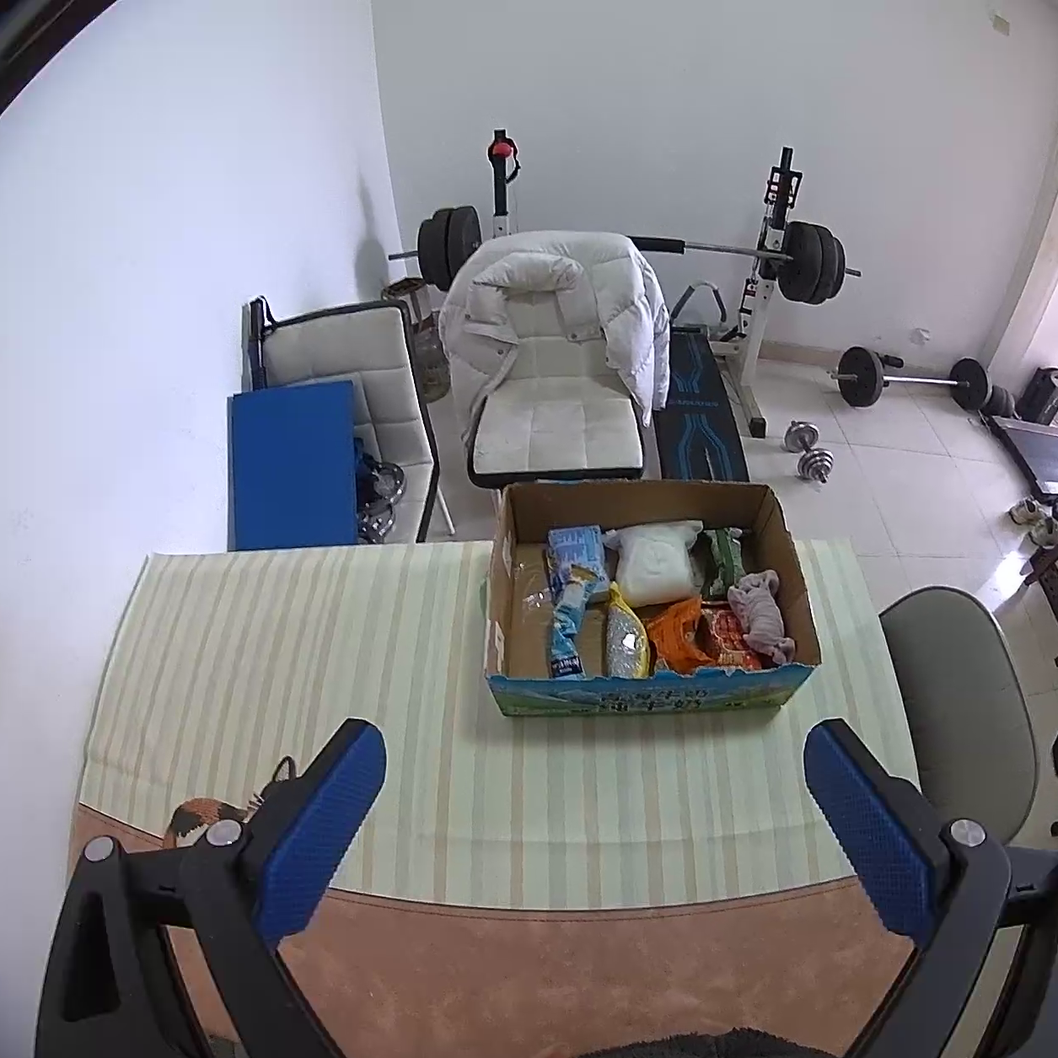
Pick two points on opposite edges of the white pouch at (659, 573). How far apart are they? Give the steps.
Physical size ≈ 10.2 cm
Endpoints: (652, 522), (664, 602)
Size in the image = √((664 − 652)² + (602 − 522)²) = 81 px
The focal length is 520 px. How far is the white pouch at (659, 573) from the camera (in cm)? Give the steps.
Depth = focal length × physical size / size in the image = 520 × 10.2 / 81 = 65.5 cm
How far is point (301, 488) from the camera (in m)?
0.97
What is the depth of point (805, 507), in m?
1.69
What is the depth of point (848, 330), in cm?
209.0
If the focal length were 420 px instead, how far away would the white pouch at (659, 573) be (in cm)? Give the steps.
Depth = focal length × physical size / size in the image = 420 × 10.2 / 81 = 52.9 cm
